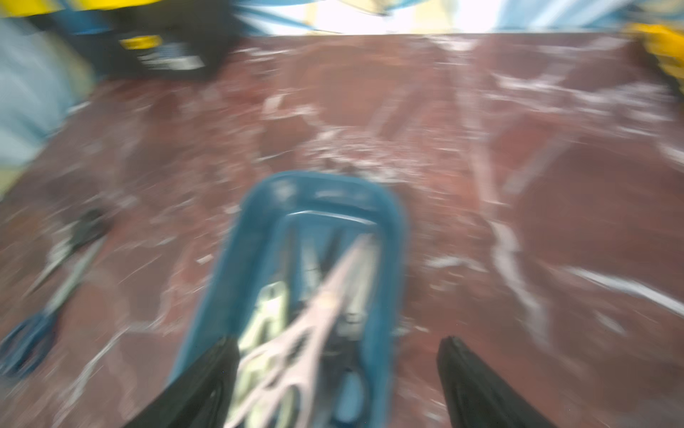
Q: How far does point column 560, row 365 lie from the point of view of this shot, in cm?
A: about 19.9 cm
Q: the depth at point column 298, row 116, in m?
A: about 0.370 m
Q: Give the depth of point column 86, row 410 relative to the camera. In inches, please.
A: about 10.3 in
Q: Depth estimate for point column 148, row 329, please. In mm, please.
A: about 283 mm
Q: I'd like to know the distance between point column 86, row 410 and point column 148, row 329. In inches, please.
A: about 3.5 in
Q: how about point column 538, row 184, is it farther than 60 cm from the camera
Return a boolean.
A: false
